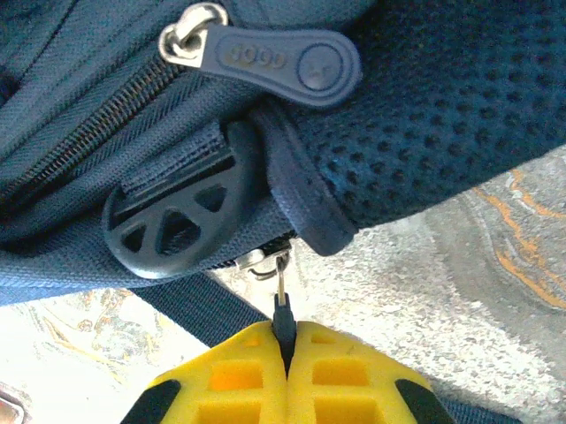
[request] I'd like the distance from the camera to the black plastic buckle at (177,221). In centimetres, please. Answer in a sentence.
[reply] The range from the camera to the black plastic buckle at (177,221) is 8.1 cm.
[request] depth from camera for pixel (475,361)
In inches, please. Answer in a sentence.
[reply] Pixel (475,361) has a depth from the camera of 4.9 in.
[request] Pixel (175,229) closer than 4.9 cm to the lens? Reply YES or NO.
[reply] NO
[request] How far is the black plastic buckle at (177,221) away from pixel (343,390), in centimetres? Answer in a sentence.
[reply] A string stretched from the black plastic buckle at (177,221) to pixel (343,390) would measure 5.1 cm.
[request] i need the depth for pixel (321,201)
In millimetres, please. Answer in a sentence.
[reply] Pixel (321,201) lies at roughly 76 mm from the camera.
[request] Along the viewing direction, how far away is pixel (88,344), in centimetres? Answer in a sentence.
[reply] Measured from the camera, pixel (88,344) is 17.2 cm away.
